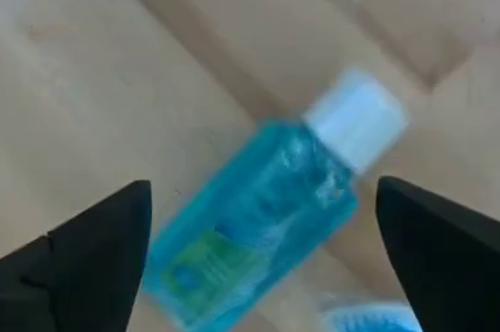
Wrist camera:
Sideways move to line up with the small bottle at (277, 201), please. (in m)
0.002 metres right

What's the remaining forward stroke to the small bottle at (277, 201)? (in m)
0.013 metres

